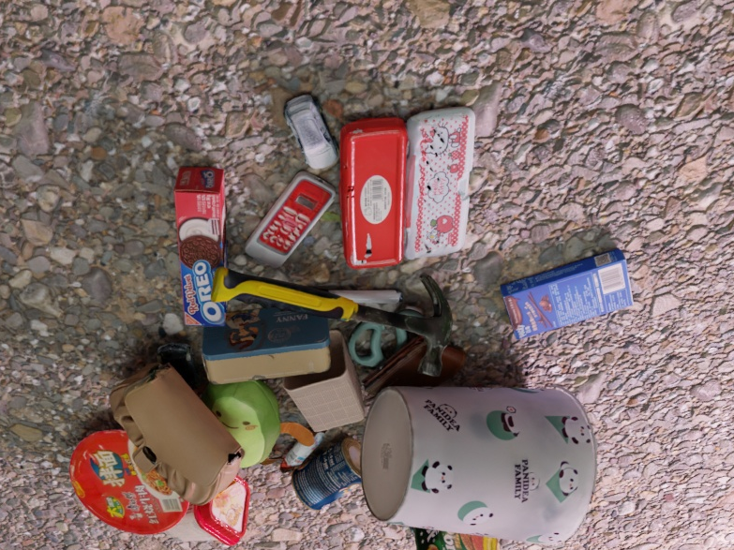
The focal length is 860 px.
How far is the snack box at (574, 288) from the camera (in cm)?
113.3
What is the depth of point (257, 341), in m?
1.11
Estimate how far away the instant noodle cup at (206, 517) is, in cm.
136.7
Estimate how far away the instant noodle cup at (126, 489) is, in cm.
130.9
